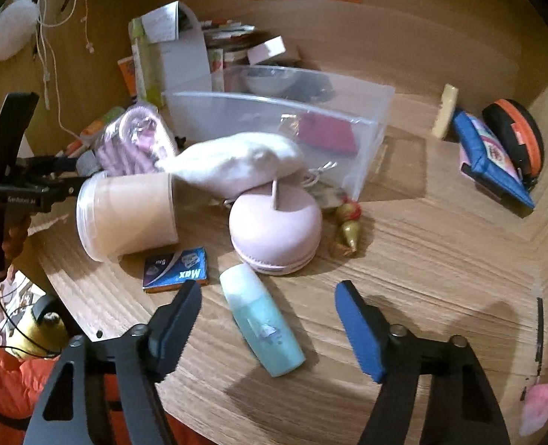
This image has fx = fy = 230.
Give the pixel coordinates of a wooden desk. Not visible? Then just say "N/A".
=> (419, 247)
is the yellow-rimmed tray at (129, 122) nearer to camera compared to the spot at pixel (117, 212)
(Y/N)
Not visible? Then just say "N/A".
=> N/A
Please give distance of the spot at pixel (84, 321) from the spot at pixel (278, 196). I need it in centimetres.
=> 17.4 centimetres
Work out how far the spot at pixel (308, 243) is from the camera's viewpoint. I need it in centimetres.
=> 13.8 centimetres
